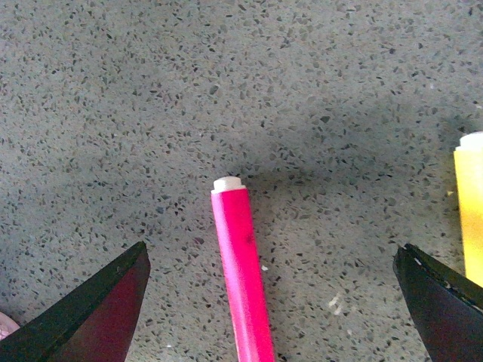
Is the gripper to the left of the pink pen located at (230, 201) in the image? No.
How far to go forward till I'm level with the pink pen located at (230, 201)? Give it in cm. 2.7
